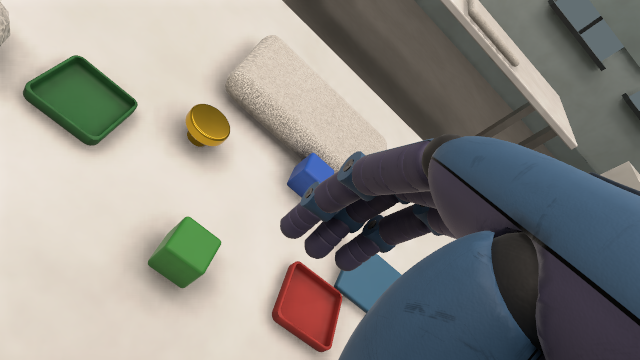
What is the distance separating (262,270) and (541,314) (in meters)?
0.515

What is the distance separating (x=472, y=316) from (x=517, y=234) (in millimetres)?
20

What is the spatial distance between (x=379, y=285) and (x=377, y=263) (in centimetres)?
3.3

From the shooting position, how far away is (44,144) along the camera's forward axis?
1.511 feet

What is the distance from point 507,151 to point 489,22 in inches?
108.94

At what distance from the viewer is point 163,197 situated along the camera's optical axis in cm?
52.4

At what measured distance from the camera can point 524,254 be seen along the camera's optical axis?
0.267 ft

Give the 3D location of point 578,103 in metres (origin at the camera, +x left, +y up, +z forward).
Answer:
(-3.174, 0.939, 5.411)

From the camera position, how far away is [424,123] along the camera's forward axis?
3440 millimetres

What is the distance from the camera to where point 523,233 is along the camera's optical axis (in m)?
0.088

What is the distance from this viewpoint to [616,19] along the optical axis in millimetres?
4697

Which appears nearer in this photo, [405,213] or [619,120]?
[405,213]

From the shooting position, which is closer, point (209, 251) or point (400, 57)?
point (209, 251)

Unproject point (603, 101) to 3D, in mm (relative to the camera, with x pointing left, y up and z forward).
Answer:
(-3425, 948, 5325)

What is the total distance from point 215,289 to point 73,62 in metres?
0.317

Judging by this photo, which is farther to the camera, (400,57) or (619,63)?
(619,63)

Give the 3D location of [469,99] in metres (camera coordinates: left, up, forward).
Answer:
(-1.548, 0.834, 4.565)

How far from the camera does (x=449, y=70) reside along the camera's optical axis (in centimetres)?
460.7

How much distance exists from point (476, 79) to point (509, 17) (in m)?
0.760

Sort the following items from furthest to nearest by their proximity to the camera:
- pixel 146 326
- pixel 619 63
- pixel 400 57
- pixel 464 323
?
pixel 619 63
pixel 400 57
pixel 146 326
pixel 464 323

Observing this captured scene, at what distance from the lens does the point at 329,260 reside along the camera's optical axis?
0.662 m

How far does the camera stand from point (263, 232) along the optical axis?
602mm

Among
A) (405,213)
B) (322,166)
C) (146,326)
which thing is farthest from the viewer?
(322,166)
